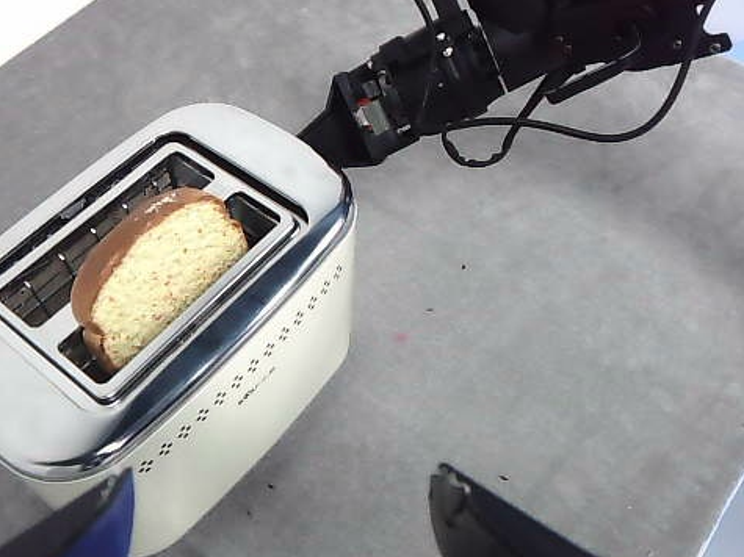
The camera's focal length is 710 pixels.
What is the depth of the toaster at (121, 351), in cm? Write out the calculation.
Actual span ~ 25.1 cm
Opposite edges: (7, 466), (317, 156)
Apparent span = sqrt((317 - 7)**2 + (466 - 156)**2) = 438 px
Distance from the camera = focal length * actual span / apparent span = 710 * 25.1 / 438 = 40.7 cm
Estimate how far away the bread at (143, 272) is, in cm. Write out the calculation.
Actual span ~ 9.9 cm
Opposite edges: (83, 329), (219, 202)
Apparent span = sqrt((219 - 83)**2 + (329 - 202)**2) = 186 px
Distance from the camera = focal length * actual span / apparent span = 710 * 9.9 / 186 = 37.8 cm
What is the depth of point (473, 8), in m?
0.467
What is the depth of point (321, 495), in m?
0.512
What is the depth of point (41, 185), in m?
0.677
